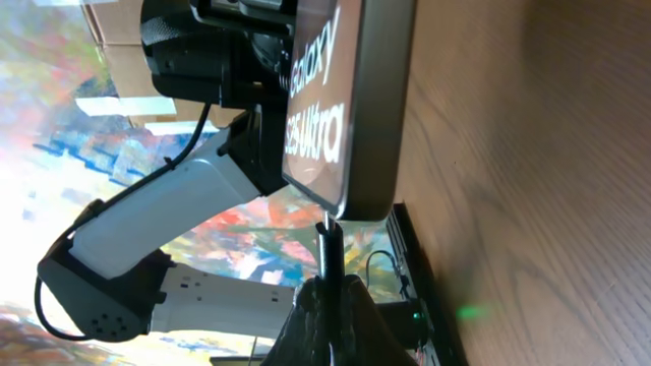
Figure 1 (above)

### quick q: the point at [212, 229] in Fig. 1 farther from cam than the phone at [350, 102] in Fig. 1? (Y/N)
Y.

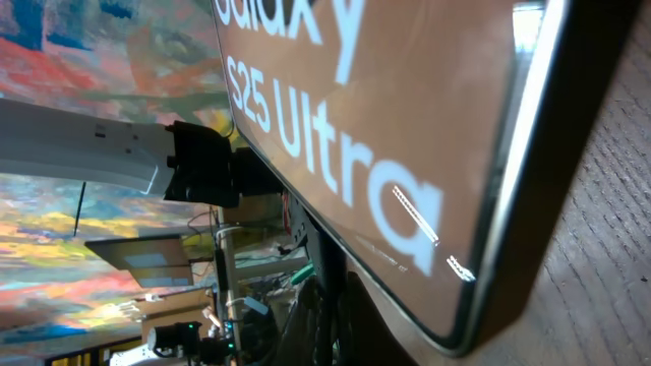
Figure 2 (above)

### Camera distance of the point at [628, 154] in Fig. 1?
19.3cm.

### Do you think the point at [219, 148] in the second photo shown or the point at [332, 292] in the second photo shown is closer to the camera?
The point at [332, 292] in the second photo shown.

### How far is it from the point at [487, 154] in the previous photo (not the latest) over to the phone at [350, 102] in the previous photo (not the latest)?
32.7cm.

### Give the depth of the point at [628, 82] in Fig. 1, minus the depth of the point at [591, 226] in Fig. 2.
6.2cm.

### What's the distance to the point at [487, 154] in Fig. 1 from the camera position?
33.1cm.

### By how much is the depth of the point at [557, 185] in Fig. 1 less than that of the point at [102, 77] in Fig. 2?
67.7cm.

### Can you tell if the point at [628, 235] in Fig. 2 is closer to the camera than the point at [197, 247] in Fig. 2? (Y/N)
Y.

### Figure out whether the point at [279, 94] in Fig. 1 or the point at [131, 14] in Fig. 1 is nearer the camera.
The point at [279, 94] in Fig. 1.

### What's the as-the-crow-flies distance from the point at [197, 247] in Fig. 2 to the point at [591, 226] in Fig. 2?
197.2cm.

